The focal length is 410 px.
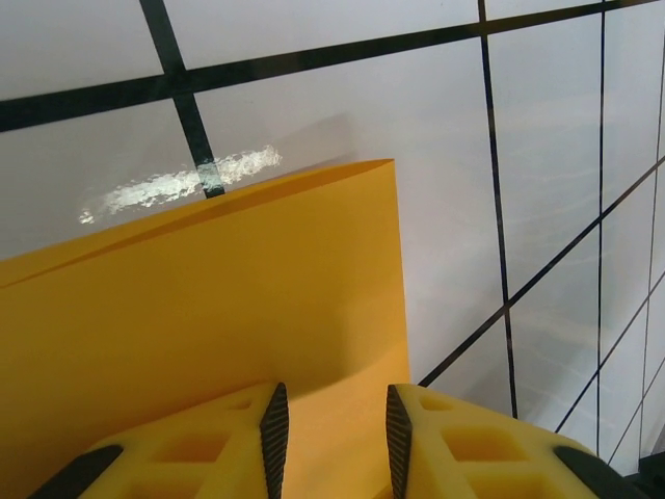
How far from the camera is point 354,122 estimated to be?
0.098m

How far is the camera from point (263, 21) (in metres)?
0.080

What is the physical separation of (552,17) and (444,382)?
0.140 meters

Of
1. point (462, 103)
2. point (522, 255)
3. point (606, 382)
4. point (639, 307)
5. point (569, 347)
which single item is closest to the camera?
point (462, 103)

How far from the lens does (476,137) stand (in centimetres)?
13.2

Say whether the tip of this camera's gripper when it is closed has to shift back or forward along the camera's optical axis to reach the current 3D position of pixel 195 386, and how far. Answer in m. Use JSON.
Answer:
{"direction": "back", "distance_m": 0.017}

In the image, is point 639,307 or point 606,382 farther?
point 639,307

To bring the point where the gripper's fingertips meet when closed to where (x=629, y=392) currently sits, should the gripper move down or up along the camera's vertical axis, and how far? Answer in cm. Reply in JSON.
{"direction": "down", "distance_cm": 7.3}

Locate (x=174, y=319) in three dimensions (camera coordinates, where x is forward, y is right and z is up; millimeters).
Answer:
(72, -28, -12)

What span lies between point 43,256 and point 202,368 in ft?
0.107

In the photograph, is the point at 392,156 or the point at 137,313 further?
the point at 392,156

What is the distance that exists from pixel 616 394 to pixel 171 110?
13.33 inches

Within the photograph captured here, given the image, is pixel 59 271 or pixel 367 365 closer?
pixel 59 271

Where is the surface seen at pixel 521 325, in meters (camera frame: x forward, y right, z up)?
(0.172, 0.080, -0.031)

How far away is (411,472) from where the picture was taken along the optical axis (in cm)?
6.8

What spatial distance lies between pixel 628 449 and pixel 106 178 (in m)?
0.425

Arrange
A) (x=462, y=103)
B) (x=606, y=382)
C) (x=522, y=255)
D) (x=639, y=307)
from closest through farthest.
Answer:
(x=462, y=103), (x=522, y=255), (x=606, y=382), (x=639, y=307)

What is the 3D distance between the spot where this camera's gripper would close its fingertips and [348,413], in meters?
0.016

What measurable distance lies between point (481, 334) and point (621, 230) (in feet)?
0.509

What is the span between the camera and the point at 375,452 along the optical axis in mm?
118

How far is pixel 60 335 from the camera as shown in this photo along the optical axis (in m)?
0.062

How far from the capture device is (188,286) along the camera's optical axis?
0.074m

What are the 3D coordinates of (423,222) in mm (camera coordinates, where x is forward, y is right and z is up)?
(120, 27, 8)

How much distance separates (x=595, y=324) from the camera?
23.7 centimetres

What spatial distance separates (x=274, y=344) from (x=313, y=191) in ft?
0.111

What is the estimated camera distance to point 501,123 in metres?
0.140

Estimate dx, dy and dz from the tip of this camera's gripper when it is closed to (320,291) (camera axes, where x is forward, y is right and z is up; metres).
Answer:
(0.002, -0.004, 0.025)
